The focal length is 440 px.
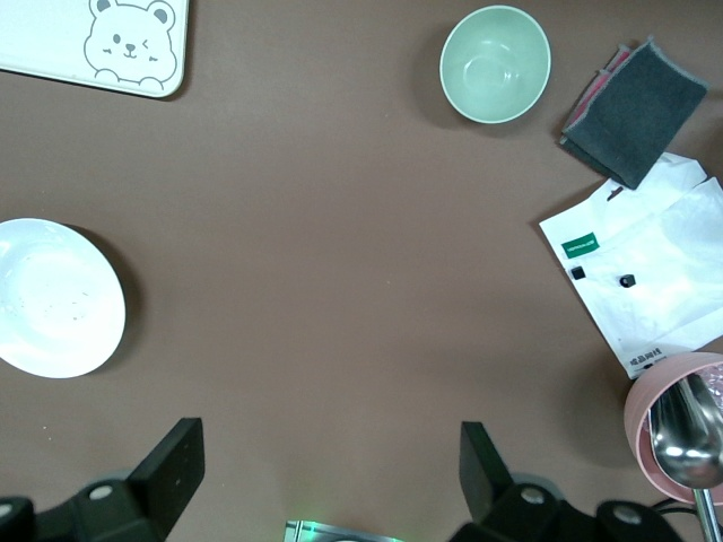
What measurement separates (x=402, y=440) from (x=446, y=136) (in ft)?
1.408

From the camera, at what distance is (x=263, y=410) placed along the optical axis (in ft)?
2.089

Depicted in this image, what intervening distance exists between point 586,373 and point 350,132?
17.94 inches

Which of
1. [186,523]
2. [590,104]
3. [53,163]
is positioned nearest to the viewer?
[590,104]

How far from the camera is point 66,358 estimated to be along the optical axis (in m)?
0.607

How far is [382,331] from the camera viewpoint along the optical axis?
0.601 metres

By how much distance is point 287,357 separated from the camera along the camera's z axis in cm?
61.6

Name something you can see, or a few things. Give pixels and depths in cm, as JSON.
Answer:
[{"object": "white plate", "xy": [55, 296], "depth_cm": 60.1}]

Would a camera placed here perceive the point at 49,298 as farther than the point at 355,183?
Yes

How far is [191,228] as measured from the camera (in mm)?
580

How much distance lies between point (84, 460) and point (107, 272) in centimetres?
32.3

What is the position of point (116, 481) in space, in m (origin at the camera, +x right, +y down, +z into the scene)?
(-0.064, 0.054, 0.111)

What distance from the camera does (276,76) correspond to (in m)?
0.532

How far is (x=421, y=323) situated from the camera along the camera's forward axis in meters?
0.596

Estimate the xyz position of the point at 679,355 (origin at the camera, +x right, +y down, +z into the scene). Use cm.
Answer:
(40.8, 10.7, 56.0)

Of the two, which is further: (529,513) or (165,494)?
(165,494)

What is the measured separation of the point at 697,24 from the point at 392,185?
1.285 feet

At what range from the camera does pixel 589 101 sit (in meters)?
0.513
